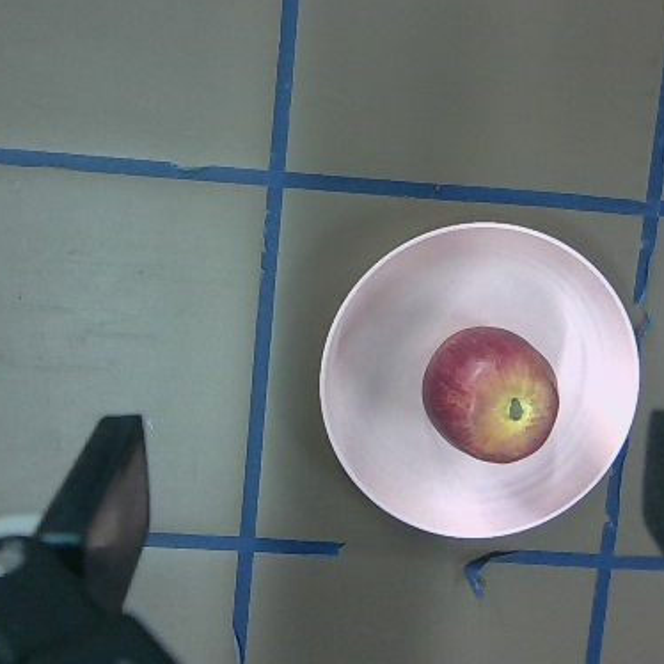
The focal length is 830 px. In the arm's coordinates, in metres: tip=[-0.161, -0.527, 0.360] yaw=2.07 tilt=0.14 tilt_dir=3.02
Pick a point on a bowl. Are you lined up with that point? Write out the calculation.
Bowl: at (467, 274)
Spot straight below the gripper: (318, 245)
Gap right in the picture ≈ 0.093 m
Gap up in the picture ≈ -0.020 m
Picture right, in the arm's axes = (cos(yaw), sin(yaw)) = (cos(2.07), sin(2.07)) = (-0.479, 0.878)
Picture up, in the arm's axes = (-sin(yaw), cos(yaw)) = (-0.878, -0.479)
Move = gap right · picture right + gap up · picture up = 0.093 · (-0.479, 0.878) + (-0.020) · (-0.878, -0.479) = (-0.027, 0.091) m
Target = tip + move = (-0.161, -0.527) + (-0.027, 0.091) = (-0.188, -0.436) m
Distance to move = √((-0.027)² + 0.091²) = 0.095 m
Lined up (within 0.02 m)? 0.095 ≥ 0.02, so no
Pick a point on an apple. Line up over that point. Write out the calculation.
Apple: at (490, 398)
Spot straight below the gripper: (318, 245)
Gap right in the picture ≈ 0.090 m
Gap up in the picture ≈ -0.080 m
Picture right, in the arm's axes = (cos(yaw), sin(yaw)) = (cos(2.07), sin(2.07)) = (-0.479, 0.878)
Picture up, in the arm's axes = (-sin(yaw), cos(yaw)) = (-0.878, -0.479)
Move = gap right · picture right + gap up · picture up = 0.090 · (-0.479, 0.878) + (-0.080) · (-0.878, -0.479) = (0.027, 0.117) m
Target = tip + move = (-0.161, -0.527) + (0.027, 0.117) = (-0.134, -0.410) m
Distance to move = √(0.027² + 0.117²) = 0.120 m
Lined up already (within 0.02 m)? 0.120 ≥ 0.02, so no
